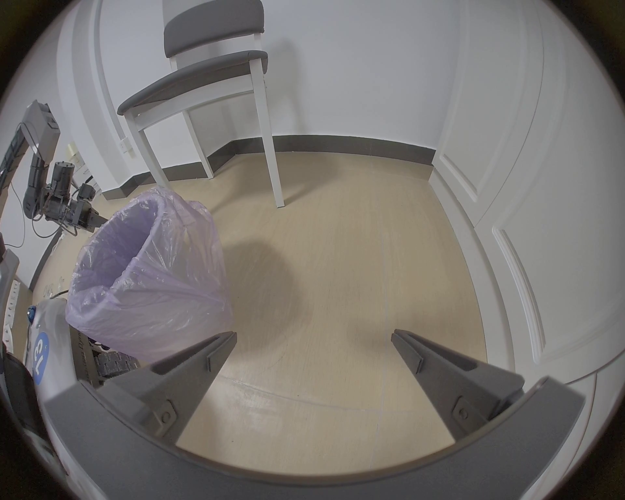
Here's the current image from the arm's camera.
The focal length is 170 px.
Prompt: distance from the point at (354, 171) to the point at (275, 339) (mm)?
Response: I'd say 698 millimetres.

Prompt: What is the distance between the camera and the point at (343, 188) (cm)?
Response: That's 60.1 centimetres.

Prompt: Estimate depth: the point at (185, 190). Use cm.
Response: It's 69.8 centimetres away.

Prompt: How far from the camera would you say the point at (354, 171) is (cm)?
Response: 68.7 centimetres or so.

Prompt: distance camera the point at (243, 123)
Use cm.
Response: Roughly 76.0 centimetres.

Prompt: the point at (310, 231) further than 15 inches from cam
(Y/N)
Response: Y

